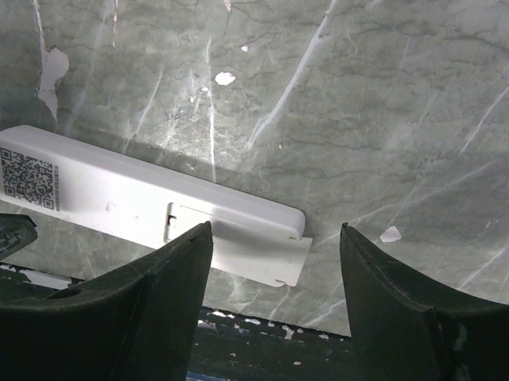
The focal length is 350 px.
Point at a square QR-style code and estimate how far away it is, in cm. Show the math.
Position in the image: (29, 174)
Endpoints: (1, 170), (57, 188)
Apparent size = sqrt((57 - 1)^2 + (188 - 170)^2) = 59 px
Real size ≈ 2.8 cm
Depth = focal length * real size / apparent size = 350 * 2.8 / 59 = 16.6 cm
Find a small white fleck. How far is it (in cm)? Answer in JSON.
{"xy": [223, 78], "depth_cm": 14.8}
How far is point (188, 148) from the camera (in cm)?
16.4
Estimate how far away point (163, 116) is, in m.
0.159
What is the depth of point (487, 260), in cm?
16.7
